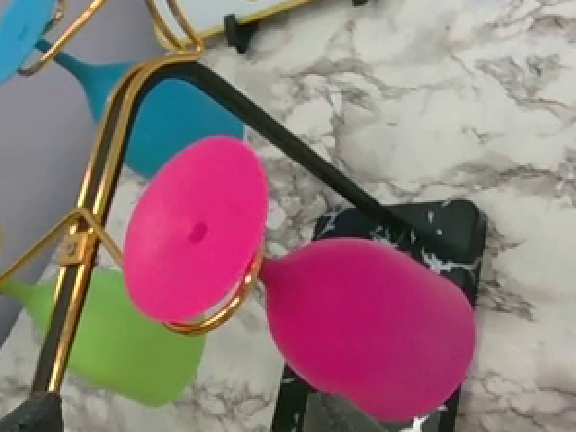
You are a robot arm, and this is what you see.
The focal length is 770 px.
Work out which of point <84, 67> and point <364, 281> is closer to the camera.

Comparing how far point <84, 67> and point <364, 281> are from the camera, the nearer is point <364, 281>.

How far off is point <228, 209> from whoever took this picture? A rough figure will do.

The camera is separated from point <228, 209> by 29 cm.

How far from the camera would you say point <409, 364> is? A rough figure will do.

Seen from the camera, point <409, 364> lies at a depth of 36 cm.

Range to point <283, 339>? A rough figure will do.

In this image, the depth of point <283, 339> is roughly 35 cm.

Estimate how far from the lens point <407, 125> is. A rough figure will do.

Point <407, 125> has a depth from the camera of 64 cm.

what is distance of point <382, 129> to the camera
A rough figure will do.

The depth at point <382, 129> is 66 cm.

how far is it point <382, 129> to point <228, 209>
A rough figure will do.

The distance separating point <382, 129> and point <228, 209> is roughly 39 cm.

